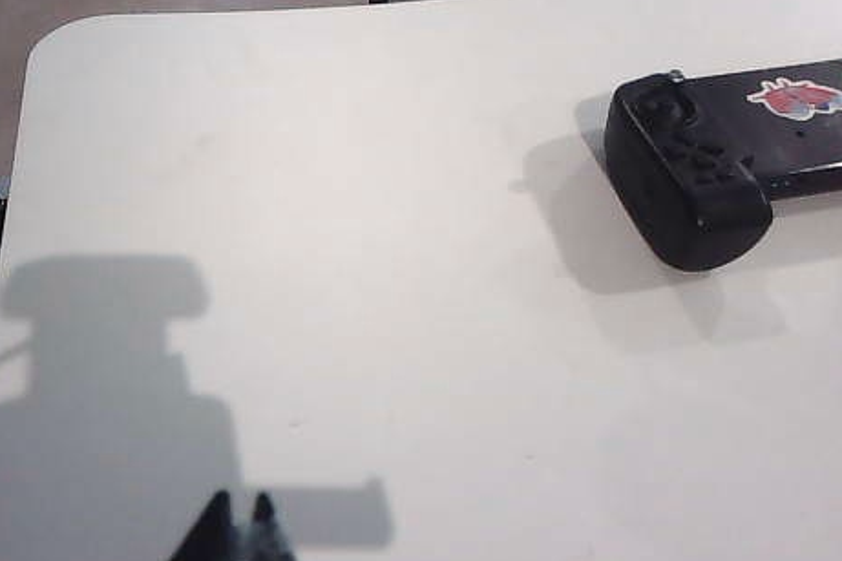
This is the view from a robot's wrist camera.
1. How far is the remote control located at (696, 181) from the end effector fingertips?
327 mm
